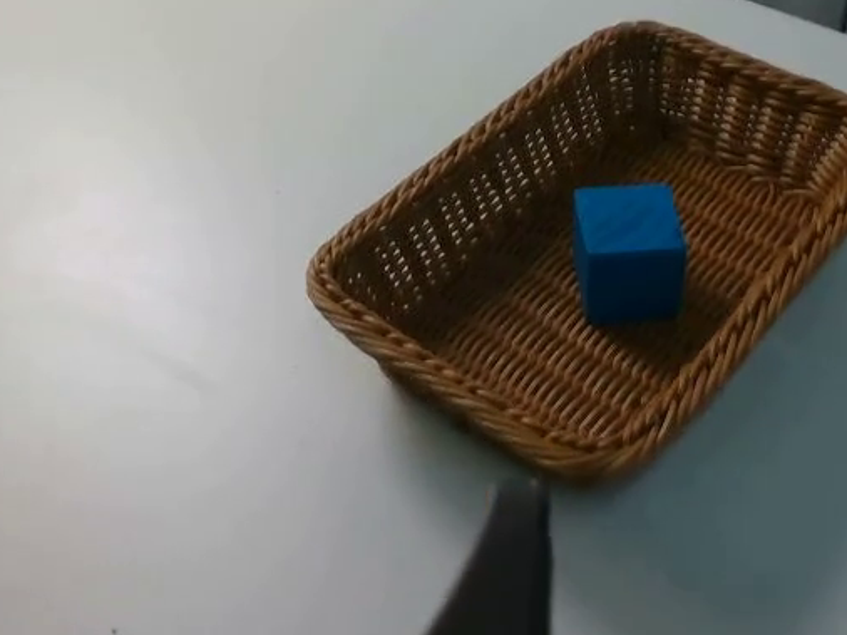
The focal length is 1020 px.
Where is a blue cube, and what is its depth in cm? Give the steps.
Pixel: (628, 232)
Edge pixels: (626, 187), (634, 321)
Apparent span = √((634 − 626)² + (321 − 187)²) = 134 px
True span ≈ 6.7 cm
Distance from the camera = focal length × true span / apparent span = 1020 × 6.7 / 134 = 51.0 cm
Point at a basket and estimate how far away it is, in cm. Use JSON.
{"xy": [449, 282], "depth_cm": 54.0}
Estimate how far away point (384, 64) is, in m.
0.694
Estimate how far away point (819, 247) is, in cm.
47.7
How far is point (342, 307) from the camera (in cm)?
46.1
